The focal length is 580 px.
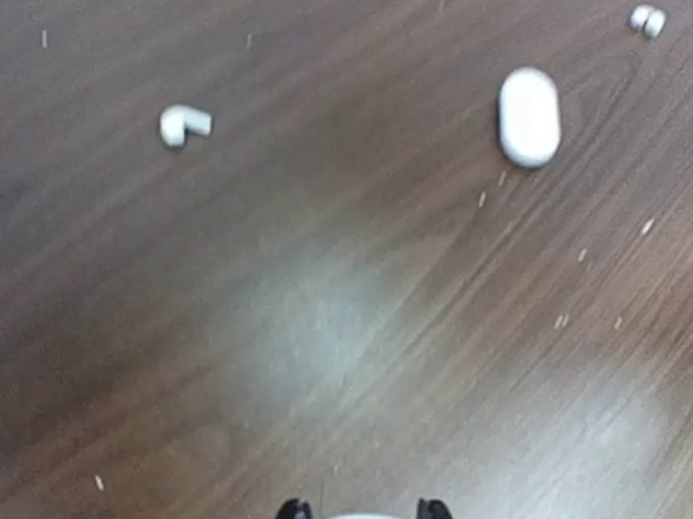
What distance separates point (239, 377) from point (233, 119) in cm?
16.3

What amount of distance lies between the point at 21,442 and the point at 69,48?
0.269m

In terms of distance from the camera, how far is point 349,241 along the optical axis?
0.343 metres

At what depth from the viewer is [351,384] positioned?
12.42 inches

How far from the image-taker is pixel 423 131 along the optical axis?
0.373 m

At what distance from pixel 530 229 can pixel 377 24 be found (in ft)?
0.604

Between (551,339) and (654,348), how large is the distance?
0.077 meters

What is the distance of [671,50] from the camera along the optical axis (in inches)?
16.96

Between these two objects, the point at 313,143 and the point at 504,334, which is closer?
the point at 504,334

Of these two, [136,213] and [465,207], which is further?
[465,207]

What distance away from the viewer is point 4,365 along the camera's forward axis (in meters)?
0.295

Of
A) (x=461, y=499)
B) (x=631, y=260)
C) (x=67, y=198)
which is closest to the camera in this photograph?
(x=461, y=499)

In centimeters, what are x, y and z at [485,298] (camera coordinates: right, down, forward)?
(8.3, 2.4, 34.0)

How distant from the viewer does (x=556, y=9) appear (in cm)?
42.7

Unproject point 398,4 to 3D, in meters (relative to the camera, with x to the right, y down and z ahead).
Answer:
(0.039, -0.193, 0.408)

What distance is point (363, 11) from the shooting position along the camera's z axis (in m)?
0.401

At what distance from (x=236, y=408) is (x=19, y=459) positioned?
13.1cm

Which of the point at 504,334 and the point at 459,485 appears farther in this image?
the point at 504,334

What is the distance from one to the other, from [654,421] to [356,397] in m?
0.191

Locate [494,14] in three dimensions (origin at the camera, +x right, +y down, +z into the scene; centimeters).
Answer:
(11.6, -19.1, 41.6)

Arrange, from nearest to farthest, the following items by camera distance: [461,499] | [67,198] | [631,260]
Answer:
[461,499]
[67,198]
[631,260]

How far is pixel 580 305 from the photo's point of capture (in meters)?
0.345

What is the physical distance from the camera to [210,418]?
0.301m
